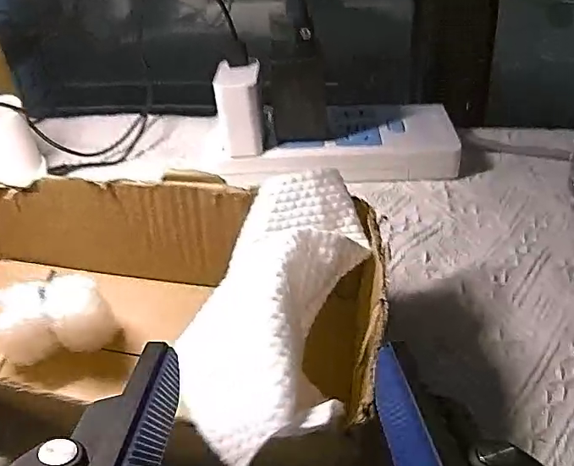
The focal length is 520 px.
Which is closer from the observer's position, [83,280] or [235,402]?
[235,402]

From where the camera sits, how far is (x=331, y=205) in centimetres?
24.6

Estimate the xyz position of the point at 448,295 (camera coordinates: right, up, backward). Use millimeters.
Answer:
(93, -36, -289)

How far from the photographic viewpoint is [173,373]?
0.374ft

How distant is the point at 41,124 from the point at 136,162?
0.443ft

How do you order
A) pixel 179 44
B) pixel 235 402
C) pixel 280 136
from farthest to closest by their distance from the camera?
pixel 179 44 > pixel 280 136 > pixel 235 402

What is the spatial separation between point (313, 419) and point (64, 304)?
0.151 meters

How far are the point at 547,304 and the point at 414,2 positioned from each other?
0.320 meters

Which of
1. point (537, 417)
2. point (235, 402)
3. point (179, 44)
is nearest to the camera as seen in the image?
point (235, 402)

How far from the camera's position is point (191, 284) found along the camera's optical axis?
12.01 inches

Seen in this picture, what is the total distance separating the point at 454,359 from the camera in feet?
0.840

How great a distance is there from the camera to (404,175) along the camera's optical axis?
1.227 feet

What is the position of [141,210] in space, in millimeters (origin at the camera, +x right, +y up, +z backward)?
(-80, 12, -280)

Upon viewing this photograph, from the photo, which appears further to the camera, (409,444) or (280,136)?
(280,136)

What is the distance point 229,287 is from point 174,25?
388mm

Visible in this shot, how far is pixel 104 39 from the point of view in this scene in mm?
502

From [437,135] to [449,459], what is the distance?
33.2cm

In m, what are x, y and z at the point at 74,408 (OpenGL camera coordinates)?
(-0.080, -0.067, -0.178)

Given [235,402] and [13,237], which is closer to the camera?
[235,402]

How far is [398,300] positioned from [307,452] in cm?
13.2

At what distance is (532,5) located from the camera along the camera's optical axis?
0.426 meters

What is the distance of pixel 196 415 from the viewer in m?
0.167

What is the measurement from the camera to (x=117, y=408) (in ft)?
0.295
